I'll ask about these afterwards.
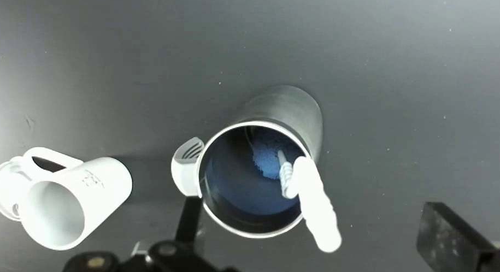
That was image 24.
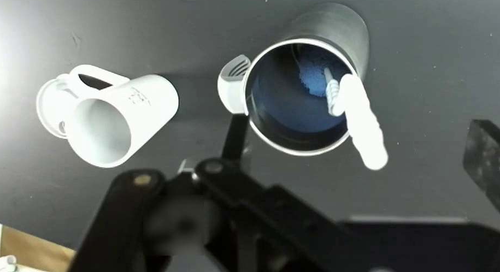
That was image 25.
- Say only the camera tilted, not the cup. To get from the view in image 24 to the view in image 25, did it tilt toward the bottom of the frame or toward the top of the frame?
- toward the bottom of the frame
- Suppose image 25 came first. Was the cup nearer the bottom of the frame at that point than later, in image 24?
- no
